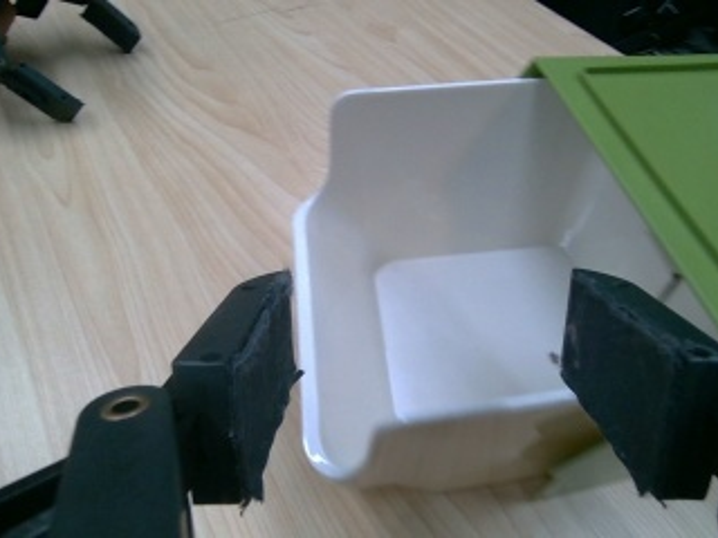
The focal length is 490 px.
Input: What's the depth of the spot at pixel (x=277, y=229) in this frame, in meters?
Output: 0.300 meters
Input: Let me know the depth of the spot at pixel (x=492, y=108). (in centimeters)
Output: 22.6 centimeters
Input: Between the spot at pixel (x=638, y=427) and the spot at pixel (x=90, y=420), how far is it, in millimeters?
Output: 79 millimeters
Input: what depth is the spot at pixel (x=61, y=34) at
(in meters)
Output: 0.424 meters
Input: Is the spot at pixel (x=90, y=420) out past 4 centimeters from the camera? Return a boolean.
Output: true
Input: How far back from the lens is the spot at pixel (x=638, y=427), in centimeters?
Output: 7.4 centimeters
